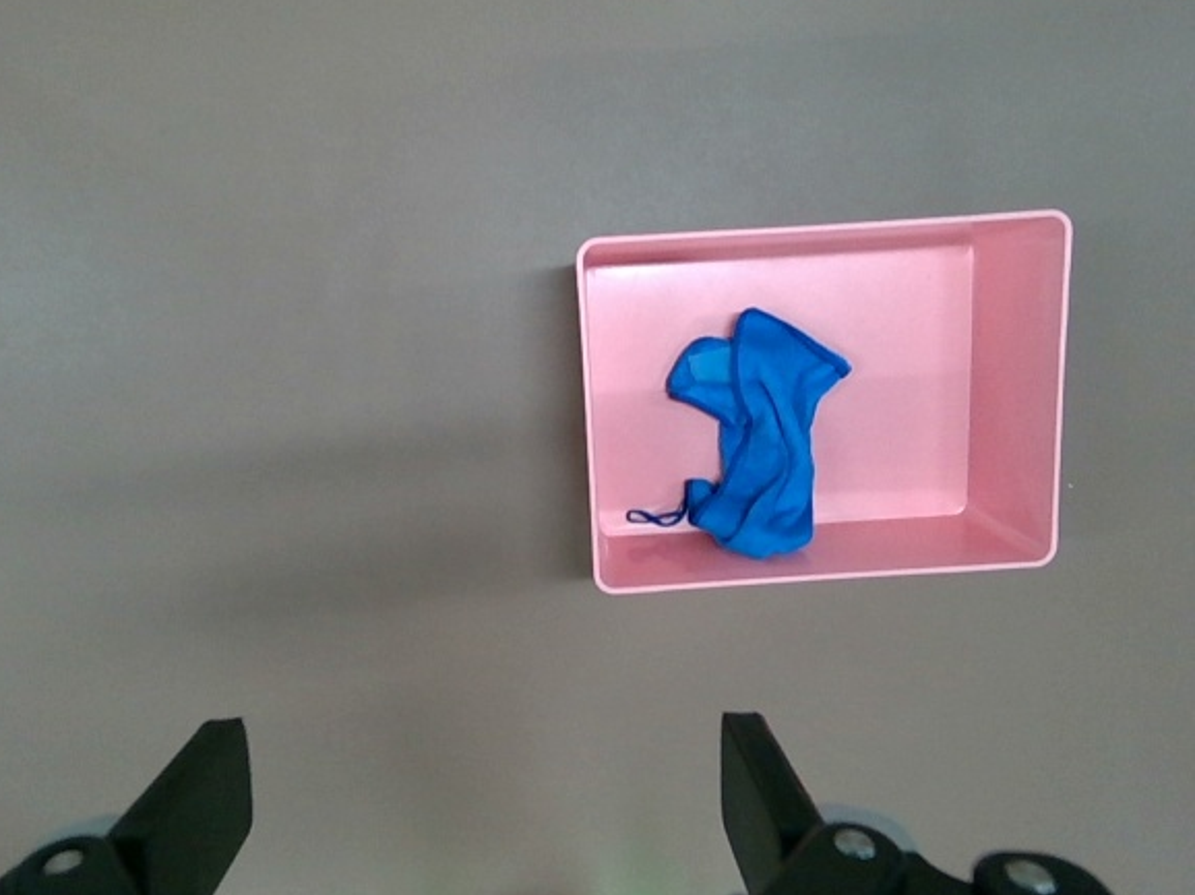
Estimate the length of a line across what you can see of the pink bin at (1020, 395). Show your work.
True span ≈ 32.9 cm
Edges: (585, 417), (1062, 389)
Span in pixels = sqrt((1062 - 585)^2 + (417 - 389)^2) = 478 px
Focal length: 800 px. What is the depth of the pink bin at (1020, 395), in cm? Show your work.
Distance from the camera = focal length * true span / span in pixels = 800 * 32.9 / 478 = 55.1 cm
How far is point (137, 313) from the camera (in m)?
0.622
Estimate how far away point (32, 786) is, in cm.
69.4
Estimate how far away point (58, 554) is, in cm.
65.7
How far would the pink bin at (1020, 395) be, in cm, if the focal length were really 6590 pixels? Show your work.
Distance from the camera = focal length * true span / span in pixels = 6590 * 32.9 / 478 = 453.6 cm
